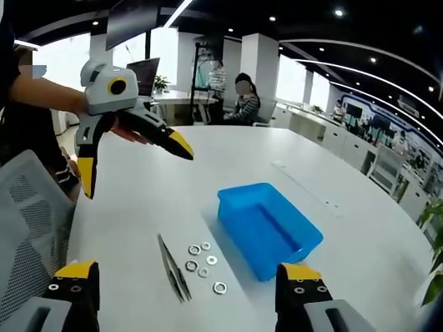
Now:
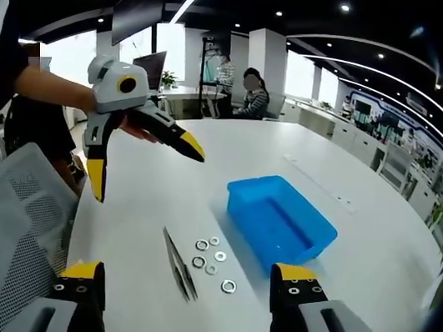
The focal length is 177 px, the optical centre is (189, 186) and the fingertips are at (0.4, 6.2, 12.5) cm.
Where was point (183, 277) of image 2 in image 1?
[177, 279]
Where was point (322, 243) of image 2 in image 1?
[308, 247]
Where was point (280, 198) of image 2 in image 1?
[269, 205]
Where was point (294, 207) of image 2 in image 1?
[282, 213]
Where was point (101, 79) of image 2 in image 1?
[93, 82]
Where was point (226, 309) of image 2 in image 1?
[218, 309]
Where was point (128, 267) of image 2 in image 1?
[124, 271]
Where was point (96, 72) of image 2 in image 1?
[88, 75]
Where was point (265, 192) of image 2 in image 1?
[254, 199]
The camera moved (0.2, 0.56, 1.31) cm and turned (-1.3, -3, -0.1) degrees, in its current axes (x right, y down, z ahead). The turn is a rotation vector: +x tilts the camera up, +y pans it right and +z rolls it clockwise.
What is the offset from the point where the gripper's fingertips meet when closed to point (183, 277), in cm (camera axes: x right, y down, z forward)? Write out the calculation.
Same point in image 1: (177, 279)
Lens distortion: too large to triangulate
Depth by eye ≈ 20.1 cm
Right of the camera ≈ -0.7 cm
Down from the camera ≈ 11.4 cm
Offset = (right, down, depth) - fingertips = (-0.7, 11.4, 20.1) - (0.4, 6.2, 12.5) = (-1.1, 5.2, 7.6) cm
Would the fingertips close on that exact spot? no
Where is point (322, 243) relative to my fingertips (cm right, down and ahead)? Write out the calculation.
Same point in image 1: (308, 247)
Lens distortion: too large to triangulate
Depth by eye ≈ 17.7 cm
Right of the camera ≈ 17.8 cm
Down from the camera ≈ 7.7 cm
Offset = (right, down, depth) - fingertips = (17.8, 7.7, 17.7) - (0.4, 6.2, 12.5) = (17.4, 1.5, 5.2) cm
Would the fingertips close on that exact spot? no
